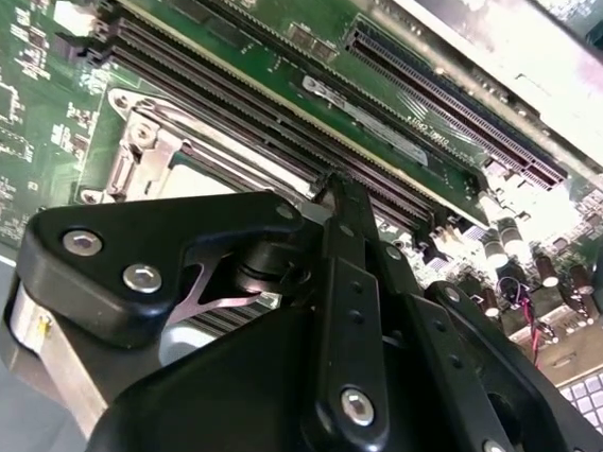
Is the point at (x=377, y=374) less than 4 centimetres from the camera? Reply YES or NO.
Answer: NO
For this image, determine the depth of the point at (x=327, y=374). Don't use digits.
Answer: Seven centimetres
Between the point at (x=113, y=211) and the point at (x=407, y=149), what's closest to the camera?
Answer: The point at (x=113, y=211)
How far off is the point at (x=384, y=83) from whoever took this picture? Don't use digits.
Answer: Fourteen centimetres
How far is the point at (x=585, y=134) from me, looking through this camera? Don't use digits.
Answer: Seven centimetres
